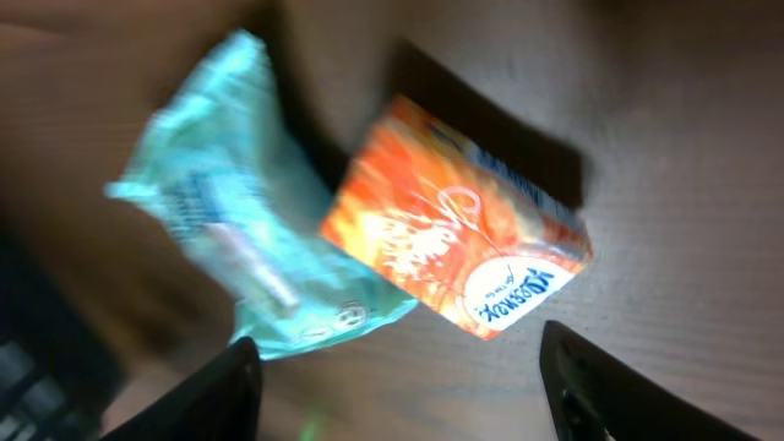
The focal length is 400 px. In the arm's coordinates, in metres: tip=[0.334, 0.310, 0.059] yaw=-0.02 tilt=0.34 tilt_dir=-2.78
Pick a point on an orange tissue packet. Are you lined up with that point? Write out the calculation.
Orange tissue packet: at (439, 218)
Going straight down, the gripper lands at: (429, 263)
Error right in the picture ≈ 0.003 m
Error up in the picture ≈ 0.018 m
Picture right, in the arm's axes = (cos(yaw), sin(yaw)) = (cos(-0.02), sin(-0.02)) = (1.000, -0.020)
Picture up, in the arm's axes = (-sin(yaw), cos(yaw)) = (0.020, 1.000)
Move = error right · picture right + error up · picture up = 0.003 · (1.000, -0.020) + 0.018 · (0.020, 1.000) = (0.003, 0.018) m
Goal = tip + move = (0.334, 0.310) + (0.003, 0.018) = (0.337, 0.328) m
Distance to move = √(0.003² + 0.018²) = 0.018 m
Lined up (within 0.02 m)? 0.018 < 0.02, so yes
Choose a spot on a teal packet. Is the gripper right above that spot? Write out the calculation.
Teal packet: at (218, 175)
Going straight down, the gripper lands at: (429, 263)
Error right in the picture ≈ -0.066 m
Error up in the picture ≈ 0.026 m
Picture right, in the arm's axes = (cos(yaw), sin(yaw)) = (cos(-0.02), sin(-0.02)) = (1.000, -0.020)
Picture up, in the arm's axes = (-sin(yaw), cos(yaw)) = (0.020, 1.000)
Move = error right · picture right + error up · picture up = -0.066 · (1.000, -0.020) + 0.026 · (0.020, 1.000) = (-0.065, 0.027) m
Goal = tip + move = (0.334, 0.310) + (-0.065, 0.027) = (0.269, 0.337) m
Distance to move = √((-0.065)² + 0.027²) = 0.070 m
Lined up (within 0.02 m)? 0.070 ≥ 0.02, so no
